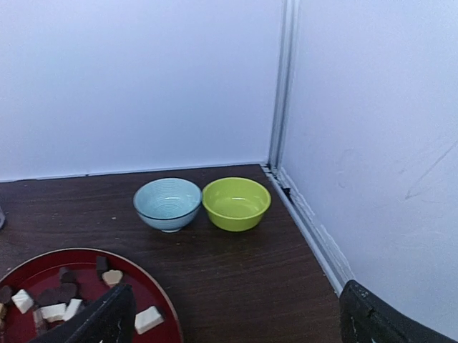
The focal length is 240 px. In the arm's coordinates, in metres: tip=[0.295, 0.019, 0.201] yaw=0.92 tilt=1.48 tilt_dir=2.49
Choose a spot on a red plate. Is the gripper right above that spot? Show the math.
Red plate: at (37, 274)
Where the gripper would land: below the image
Offset right in the image ≈ -0.301 m
Offset up in the image ≈ 0.099 m
Image right, in the arm's axes = (cos(yaw), sin(yaw)) = (cos(0.92), sin(0.92)) = (0.606, 0.796)
Image up, in the arm's axes = (-sin(yaw), cos(yaw)) = (-0.796, 0.606)
Move = offset right · image right + offset up · image up = -0.301 · (0.606, 0.796) + 0.099 · (-0.796, 0.606) = (-0.261, -0.180) m
Target = tip + move = (0.295, 0.019) + (-0.261, -0.180) = (0.034, -0.161) m
Length of the move = √((-0.261)² + (-0.180)²) = 0.317 m
Lined up (within 0.02 m)? 0.317 ≥ 0.02, so no
